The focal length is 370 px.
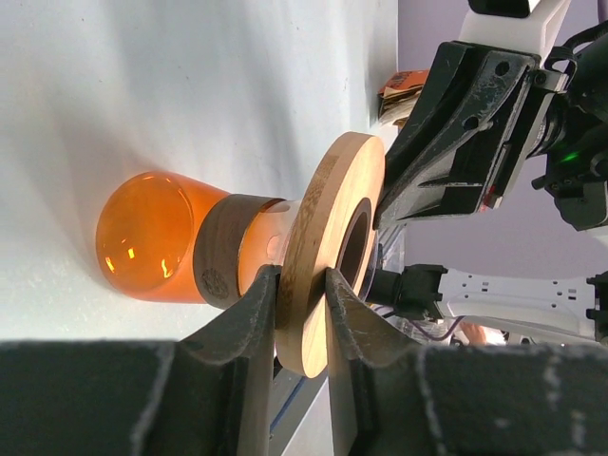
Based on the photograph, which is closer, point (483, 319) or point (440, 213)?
point (440, 213)

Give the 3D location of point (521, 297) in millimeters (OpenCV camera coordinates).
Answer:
(296, 93, 510)

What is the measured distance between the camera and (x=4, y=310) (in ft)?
0.619

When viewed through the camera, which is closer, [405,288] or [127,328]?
[127,328]

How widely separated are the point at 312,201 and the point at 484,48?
0.161 metres

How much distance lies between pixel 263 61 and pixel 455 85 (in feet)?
0.631

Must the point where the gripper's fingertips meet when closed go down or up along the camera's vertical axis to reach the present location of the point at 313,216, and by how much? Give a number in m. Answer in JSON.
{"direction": "up", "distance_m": 0.023}

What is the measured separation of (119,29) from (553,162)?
33.2 cm

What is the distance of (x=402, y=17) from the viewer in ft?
2.399

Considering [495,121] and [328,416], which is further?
[328,416]

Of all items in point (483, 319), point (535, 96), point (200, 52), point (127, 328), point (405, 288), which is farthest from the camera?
point (405, 288)

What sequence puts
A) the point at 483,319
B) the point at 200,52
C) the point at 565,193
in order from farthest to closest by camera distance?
the point at 483,319 > the point at 565,193 > the point at 200,52

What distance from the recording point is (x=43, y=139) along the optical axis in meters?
0.194

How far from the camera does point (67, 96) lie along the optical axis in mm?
202

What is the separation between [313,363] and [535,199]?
0.780 metres

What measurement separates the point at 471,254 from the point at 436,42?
47.8cm

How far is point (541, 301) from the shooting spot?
0.493m

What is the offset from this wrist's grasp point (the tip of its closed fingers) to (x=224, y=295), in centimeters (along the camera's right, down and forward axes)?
(-4.5, 1.9, 6.2)

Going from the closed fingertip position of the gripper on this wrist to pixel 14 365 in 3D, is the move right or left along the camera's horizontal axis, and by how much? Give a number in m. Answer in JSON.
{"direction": "left", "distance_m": 0.025}

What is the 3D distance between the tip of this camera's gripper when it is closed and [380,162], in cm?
8.5

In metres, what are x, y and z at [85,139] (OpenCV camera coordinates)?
(-0.129, -0.053, 0.214)

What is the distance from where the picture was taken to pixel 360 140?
162 mm

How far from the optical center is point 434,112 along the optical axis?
0.759 ft

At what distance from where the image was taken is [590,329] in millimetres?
456

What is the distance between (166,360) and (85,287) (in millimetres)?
221

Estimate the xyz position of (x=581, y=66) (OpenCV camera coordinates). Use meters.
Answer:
(0.182, -0.109, 0.244)

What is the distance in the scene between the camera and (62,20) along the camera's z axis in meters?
0.195
